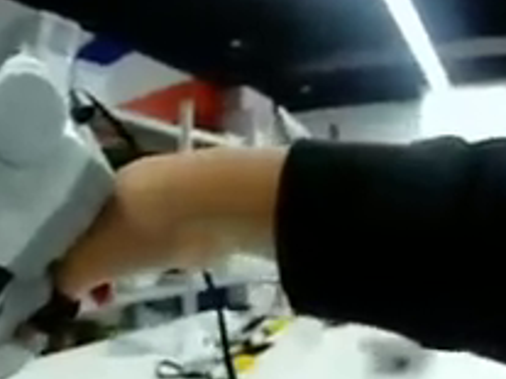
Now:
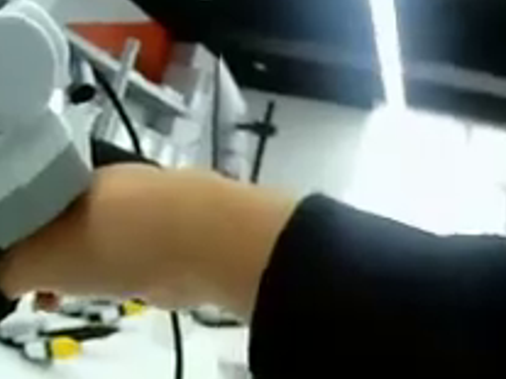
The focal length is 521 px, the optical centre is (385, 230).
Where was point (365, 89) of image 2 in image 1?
[408, 81]
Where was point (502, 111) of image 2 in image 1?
out of view
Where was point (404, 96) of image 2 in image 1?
[446, 77]
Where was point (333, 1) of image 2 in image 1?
[355, 12]
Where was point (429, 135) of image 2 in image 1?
[480, 106]
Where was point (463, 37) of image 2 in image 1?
[484, 9]
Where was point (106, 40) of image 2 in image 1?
[159, 109]
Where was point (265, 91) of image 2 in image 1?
[316, 109]
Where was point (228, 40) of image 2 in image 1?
[269, 75]
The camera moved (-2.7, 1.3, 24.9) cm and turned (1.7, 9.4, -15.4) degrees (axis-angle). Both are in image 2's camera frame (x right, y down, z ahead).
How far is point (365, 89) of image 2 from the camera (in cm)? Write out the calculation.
Same point in image 1: (408, 81)
Lens distortion: small
Without the rotation = (408, 81) rotated by (-1.7, -9.4, 15.4) degrees = (360, 97)
Parallax in y = 97 - 89 = 8 px, too small to triangulate
Depth by eye ~ 539.5 cm
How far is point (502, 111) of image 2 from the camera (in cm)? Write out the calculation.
Same point in image 1: out of view, so can't triangulate
Depth by eye ~ 526.9 cm
